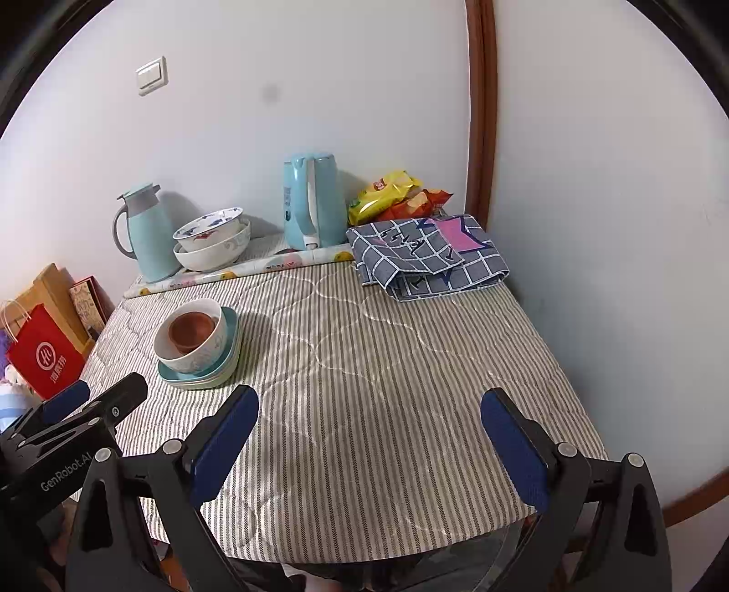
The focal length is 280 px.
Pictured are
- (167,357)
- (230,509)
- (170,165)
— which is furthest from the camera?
(170,165)

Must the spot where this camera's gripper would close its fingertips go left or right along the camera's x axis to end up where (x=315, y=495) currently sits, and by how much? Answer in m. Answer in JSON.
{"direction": "left", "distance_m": 0.057}

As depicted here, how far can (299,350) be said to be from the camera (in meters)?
0.391

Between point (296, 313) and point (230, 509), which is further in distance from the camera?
point (296, 313)

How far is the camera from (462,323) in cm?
41.5

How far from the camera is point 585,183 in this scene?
327 mm

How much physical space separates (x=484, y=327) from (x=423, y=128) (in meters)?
0.504

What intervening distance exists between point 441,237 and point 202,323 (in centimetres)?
43.3

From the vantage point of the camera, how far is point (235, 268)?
52.2 centimetres

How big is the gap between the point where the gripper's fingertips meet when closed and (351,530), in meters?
0.197

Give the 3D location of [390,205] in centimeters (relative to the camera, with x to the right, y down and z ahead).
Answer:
(4.3, -22.8, 57.9)

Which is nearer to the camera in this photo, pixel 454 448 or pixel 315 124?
pixel 454 448

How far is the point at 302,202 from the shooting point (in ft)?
1.495

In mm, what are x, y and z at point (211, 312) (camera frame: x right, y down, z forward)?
(-231, 3, 363)

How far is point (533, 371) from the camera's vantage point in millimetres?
339

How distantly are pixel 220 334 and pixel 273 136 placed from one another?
48.0 centimetres

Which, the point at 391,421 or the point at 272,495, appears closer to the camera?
the point at 272,495

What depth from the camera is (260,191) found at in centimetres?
61.1

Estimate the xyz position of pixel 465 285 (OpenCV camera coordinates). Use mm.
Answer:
(166, -44, 467)

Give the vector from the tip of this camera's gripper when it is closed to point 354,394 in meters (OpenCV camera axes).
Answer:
(-0.021, 0.066, 0.204)

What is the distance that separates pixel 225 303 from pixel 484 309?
46.2cm

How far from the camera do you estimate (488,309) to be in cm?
43.8

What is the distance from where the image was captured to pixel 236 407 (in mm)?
91

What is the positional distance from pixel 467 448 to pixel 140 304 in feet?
2.302

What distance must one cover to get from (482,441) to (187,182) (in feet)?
2.625

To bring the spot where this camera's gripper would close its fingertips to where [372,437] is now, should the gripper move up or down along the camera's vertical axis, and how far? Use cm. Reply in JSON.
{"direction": "down", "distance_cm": 10.5}

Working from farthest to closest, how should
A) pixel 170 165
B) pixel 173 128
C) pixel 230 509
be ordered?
pixel 170 165 → pixel 173 128 → pixel 230 509
